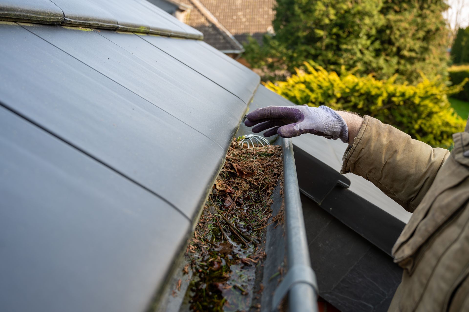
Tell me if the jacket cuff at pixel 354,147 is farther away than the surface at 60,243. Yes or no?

yes

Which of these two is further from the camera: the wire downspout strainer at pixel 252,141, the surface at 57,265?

the wire downspout strainer at pixel 252,141

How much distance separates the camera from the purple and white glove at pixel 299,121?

approx. 102.6 cm

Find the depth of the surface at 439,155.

approx. 96.9 cm

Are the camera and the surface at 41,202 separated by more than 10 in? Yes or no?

yes

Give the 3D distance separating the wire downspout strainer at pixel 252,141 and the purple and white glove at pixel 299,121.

approx. 13.0 cm

